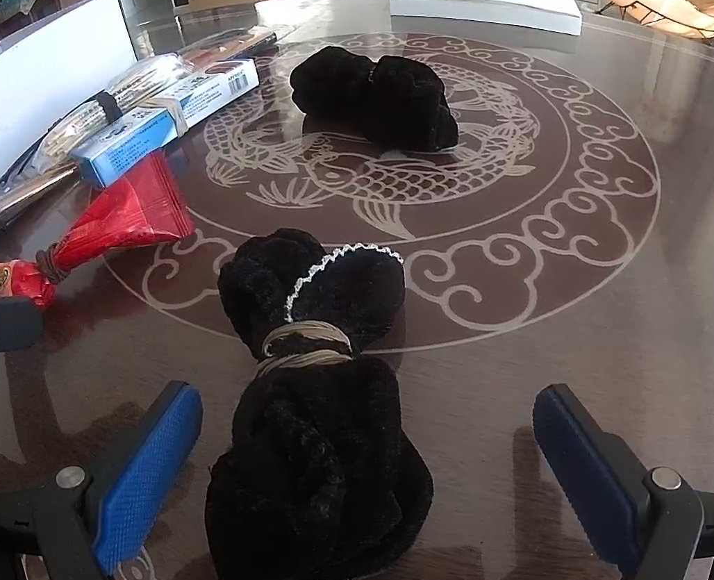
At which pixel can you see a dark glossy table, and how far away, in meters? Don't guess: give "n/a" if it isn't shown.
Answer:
(670, 346), 0.13 m
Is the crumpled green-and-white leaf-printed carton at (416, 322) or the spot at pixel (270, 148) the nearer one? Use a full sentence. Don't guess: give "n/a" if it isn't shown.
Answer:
n/a
